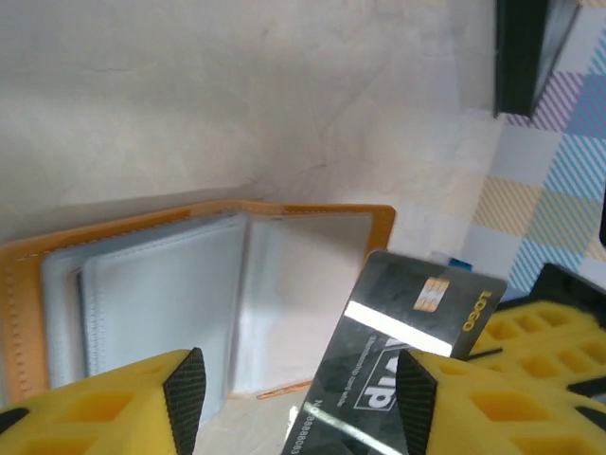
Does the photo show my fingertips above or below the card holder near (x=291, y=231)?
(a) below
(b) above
(a)

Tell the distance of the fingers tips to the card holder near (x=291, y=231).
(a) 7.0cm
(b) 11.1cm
(a)

